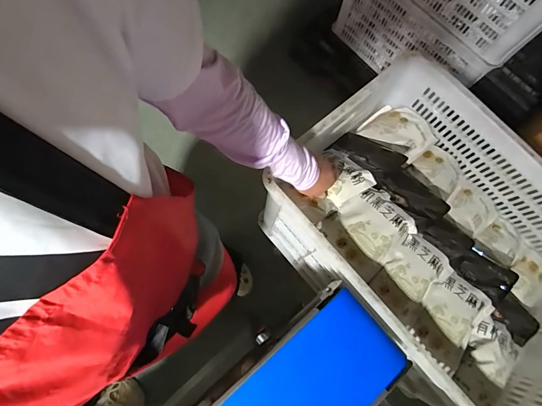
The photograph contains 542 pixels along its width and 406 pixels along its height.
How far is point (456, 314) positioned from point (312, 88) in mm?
1142

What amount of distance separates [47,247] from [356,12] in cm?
139.9

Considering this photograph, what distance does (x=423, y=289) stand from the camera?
0.616 meters

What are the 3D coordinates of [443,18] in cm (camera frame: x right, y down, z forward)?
(53.3, -57.1, 104.5)

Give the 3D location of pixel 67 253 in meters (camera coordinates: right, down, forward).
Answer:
(-0.120, 0.030, 0.199)

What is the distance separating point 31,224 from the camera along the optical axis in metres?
0.176

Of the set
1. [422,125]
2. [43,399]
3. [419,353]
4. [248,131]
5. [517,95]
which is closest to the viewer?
[43,399]

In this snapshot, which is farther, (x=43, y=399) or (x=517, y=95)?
(x=517, y=95)

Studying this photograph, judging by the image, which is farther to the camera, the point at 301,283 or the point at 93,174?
the point at 301,283

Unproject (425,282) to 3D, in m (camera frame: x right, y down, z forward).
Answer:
(0.282, 0.146, 0.619)

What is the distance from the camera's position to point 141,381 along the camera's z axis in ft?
4.078

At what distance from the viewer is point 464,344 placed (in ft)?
2.045

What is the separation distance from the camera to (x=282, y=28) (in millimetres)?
1548

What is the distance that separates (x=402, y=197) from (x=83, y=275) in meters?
0.601

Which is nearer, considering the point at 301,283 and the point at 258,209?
the point at 258,209

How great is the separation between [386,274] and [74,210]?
550mm

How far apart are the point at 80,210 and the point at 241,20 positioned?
5.406 feet

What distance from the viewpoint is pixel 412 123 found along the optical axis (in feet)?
2.455

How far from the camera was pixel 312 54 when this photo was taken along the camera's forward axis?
1.463m

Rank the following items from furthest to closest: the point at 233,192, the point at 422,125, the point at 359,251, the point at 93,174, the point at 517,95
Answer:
the point at 517,95, the point at 233,192, the point at 422,125, the point at 359,251, the point at 93,174

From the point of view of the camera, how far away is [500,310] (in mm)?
662

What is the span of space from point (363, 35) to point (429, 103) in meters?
0.762

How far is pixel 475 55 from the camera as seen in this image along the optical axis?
1.046m
